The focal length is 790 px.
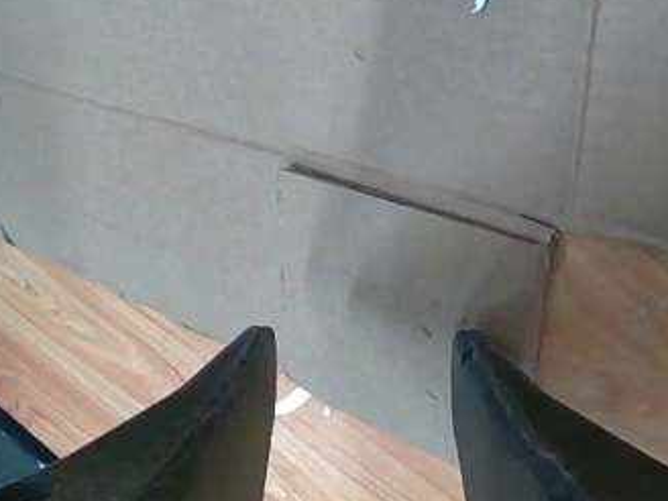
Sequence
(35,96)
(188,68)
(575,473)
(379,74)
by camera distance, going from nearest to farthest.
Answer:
(575,473) → (379,74) → (188,68) → (35,96)

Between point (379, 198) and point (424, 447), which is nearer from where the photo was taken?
point (379, 198)

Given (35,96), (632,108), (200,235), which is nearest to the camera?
(632,108)

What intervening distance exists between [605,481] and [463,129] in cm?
7.0

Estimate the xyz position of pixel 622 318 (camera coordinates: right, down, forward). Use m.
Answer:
(0.047, 0.011, 0.128)

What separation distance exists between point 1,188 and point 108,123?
7.0cm

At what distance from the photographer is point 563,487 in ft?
0.247

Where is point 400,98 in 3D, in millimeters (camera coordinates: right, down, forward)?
(12, -27, 139)

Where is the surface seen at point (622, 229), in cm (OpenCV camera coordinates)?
(4.5, -0.3, 12.2)

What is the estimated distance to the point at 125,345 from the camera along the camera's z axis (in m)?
0.238

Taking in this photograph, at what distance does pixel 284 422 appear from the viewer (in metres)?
0.202

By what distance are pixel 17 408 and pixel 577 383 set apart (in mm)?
246

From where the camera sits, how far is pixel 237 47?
15.9cm

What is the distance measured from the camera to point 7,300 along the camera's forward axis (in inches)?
11.04

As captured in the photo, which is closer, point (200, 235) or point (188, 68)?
point (188, 68)

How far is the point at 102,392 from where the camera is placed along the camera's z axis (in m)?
0.261

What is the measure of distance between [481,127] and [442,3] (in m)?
0.021

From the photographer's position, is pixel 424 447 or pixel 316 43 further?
pixel 424 447

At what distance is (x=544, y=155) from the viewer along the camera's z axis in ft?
0.410

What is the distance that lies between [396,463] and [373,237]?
0.186 ft

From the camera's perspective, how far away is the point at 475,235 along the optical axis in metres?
0.140

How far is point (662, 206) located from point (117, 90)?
129mm

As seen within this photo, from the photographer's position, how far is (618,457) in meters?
0.086
